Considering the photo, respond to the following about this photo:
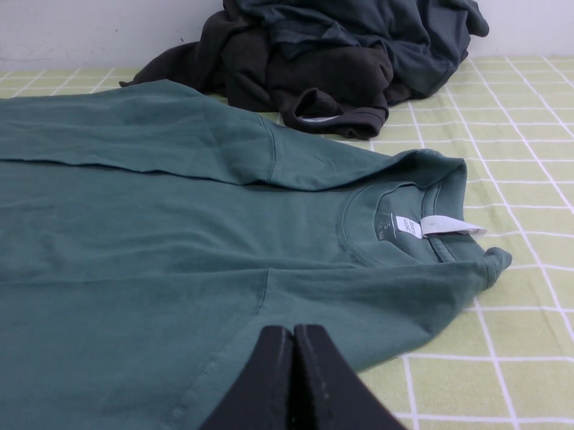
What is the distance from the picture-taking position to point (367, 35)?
570 mm

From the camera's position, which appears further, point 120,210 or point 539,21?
point 539,21

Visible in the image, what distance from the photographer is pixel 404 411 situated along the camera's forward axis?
269mm

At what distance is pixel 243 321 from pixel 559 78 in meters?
0.522

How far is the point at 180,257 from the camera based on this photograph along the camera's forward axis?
0.367 meters

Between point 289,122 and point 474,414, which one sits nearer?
point 474,414

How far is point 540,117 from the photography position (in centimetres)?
55.5

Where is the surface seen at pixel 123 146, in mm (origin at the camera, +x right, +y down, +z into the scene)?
(-153, -65, 506)

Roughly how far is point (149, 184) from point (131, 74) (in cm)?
33.0

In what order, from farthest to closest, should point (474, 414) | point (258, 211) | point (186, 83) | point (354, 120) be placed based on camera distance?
1. point (186, 83)
2. point (354, 120)
3. point (258, 211)
4. point (474, 414)

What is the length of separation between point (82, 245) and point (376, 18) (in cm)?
37.3

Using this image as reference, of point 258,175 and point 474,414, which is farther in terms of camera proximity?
point 258,175

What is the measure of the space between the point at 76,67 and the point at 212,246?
0.519 meters

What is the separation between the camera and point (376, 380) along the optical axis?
28.5 cm

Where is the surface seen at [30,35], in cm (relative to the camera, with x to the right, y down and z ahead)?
(-35.3, -24.7, 74.7)

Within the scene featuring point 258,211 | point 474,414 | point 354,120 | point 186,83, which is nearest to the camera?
point 474,414

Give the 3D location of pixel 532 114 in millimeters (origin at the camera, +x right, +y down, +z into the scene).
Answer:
(248, -101, 559)

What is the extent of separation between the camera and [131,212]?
1.376ft

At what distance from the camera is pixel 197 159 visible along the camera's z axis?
0.491m

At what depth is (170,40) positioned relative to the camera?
2.420 ft

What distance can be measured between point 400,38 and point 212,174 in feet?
0.867

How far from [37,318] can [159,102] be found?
0.257m

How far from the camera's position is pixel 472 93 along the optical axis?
61.5 cm
